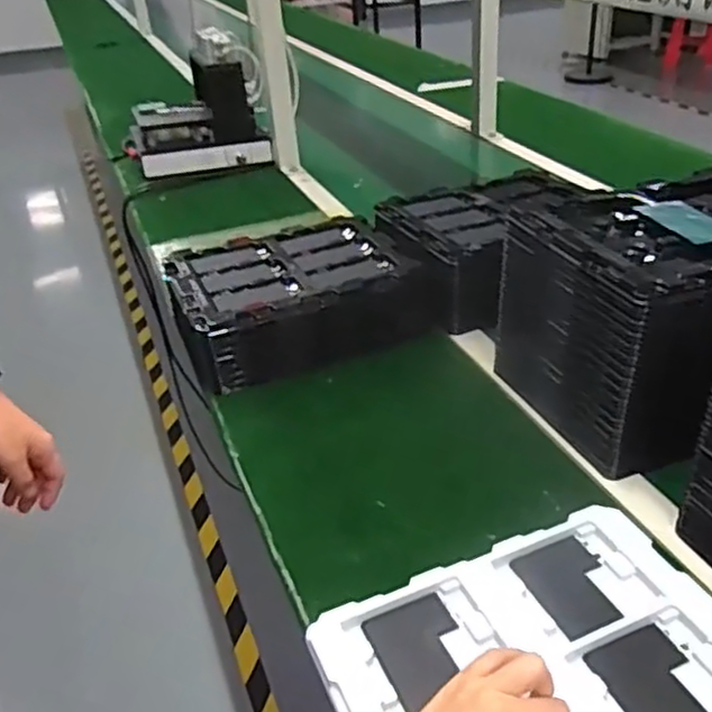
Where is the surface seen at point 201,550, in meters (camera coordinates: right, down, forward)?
(-0.338, 0.430, 1.610)

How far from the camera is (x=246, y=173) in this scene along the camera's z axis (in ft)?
4.743

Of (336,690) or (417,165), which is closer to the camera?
(336,690)

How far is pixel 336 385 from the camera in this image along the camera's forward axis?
83.7 centimetres

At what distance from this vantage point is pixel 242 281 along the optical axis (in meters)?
0.890

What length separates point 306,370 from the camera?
871 mm

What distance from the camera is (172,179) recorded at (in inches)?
56.37

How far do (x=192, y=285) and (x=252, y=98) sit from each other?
28.28 inches

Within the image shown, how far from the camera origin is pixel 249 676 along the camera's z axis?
1.350 m

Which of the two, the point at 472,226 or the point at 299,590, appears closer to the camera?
the point at 299,590

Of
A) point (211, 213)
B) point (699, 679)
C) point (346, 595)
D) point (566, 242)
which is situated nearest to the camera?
point (699, 679)

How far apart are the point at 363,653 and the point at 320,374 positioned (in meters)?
0.402

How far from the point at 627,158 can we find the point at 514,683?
135.3 centimetres

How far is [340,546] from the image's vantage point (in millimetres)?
608

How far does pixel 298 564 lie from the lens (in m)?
0.597

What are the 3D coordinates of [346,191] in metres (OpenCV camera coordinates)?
(-0.016, -0.316, 1.460)

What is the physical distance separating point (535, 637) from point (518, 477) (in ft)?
0.613

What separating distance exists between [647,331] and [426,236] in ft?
1.258

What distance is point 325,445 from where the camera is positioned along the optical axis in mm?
747

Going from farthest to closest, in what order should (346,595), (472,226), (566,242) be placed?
(472,226)
(566,242)
(346,595)

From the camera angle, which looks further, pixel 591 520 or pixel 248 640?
pixel 248 640

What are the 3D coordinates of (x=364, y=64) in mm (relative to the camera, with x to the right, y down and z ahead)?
(27, -765, 2014)

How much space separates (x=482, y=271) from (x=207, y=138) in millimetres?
843
